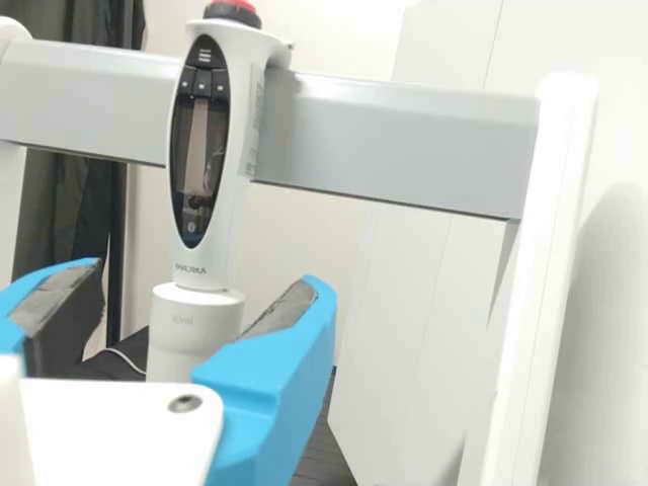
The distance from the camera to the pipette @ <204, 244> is 17.1 cm.
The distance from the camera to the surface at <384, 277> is 40.2 cm.
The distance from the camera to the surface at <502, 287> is 18.5 cm.
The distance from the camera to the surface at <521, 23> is 26.8 cm.
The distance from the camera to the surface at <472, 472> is 18.3 cm.
